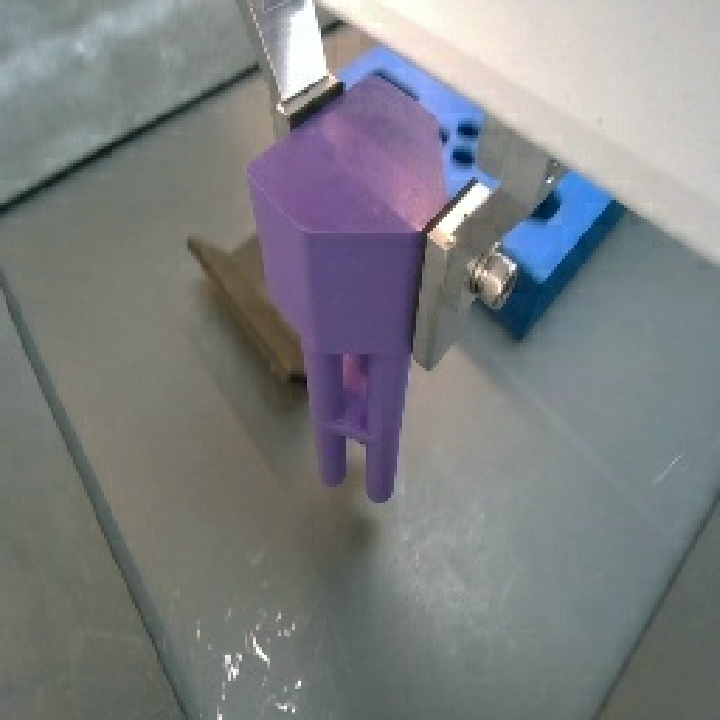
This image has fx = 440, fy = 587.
[INFO] the spot at (x=625, y=667) range from camera: 8.8 inches
[INFO] the spot at (x=153, y=307) range from camera: 13.1 inches
[INFO] the spot at (x=527, y=85) range from camera: 2.9 inches
[INFO] the spot at (x=707, y=333) range from camera: 12.6 inches
[INFO] the spot at (x=608, y=468) range from camera: 10.8 inches
[INFO] the spot at (x=116, y=603) range from camera: 8.9 inches
[INFO] the spot at (x=358, y=434) depth estimate: 7.4 inches
[INFO] the spot at (x=625, y=667) distance from the spot at (x=707, y=333): 8.1 inches
